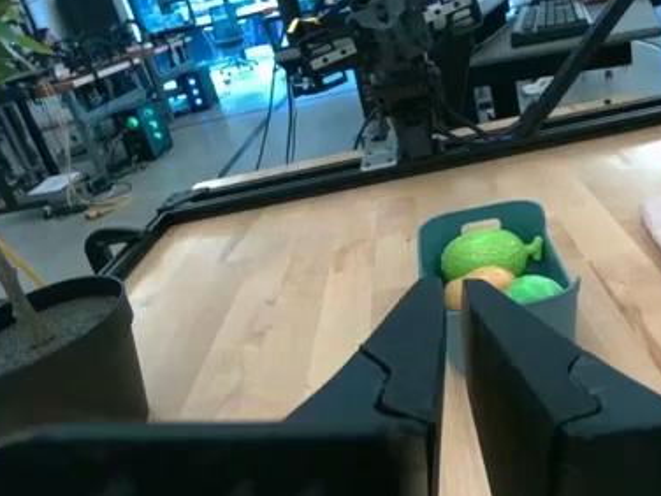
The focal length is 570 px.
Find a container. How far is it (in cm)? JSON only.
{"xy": [517, 215], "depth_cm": 47.4}
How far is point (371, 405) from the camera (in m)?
0.061
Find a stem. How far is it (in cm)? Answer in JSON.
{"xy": [37, 333], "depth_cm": 37.5}
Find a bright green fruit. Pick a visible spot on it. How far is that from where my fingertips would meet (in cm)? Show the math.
Where the fingertips would meet: at (456, 309), depth ~ 11.0 cm
Bright green fruit: at (482, 248), depth ~ 45.4 cm
Forward = object depth - fingertip depth = 45.4 - 11.0 = 34.4 cm
Right of the fingertips ~ 5.3 cm
Down from the fingertips ~ 1.2 cm
Total distance = sqrt(forward**2 + right**2 + down**2) = sqrt(34.4**2 + 5.3**2 + 1.2**2) = 34.8 cm
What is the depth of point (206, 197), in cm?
83.0
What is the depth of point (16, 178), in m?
4.117
